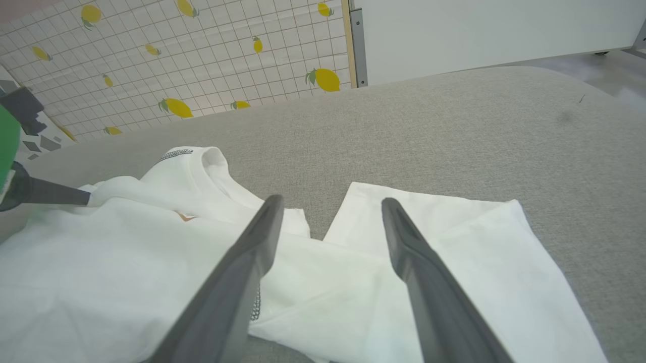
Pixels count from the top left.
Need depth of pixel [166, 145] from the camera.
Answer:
approx. 36.8 cm
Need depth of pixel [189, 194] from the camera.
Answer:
approx. 23.2 cm
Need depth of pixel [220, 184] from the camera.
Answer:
approx. 25.1 cm
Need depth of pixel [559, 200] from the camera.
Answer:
approx. 19.1 cm
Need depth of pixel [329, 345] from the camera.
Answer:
approx. 14.4 cm
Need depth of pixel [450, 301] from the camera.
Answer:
approx. 6.4 cm
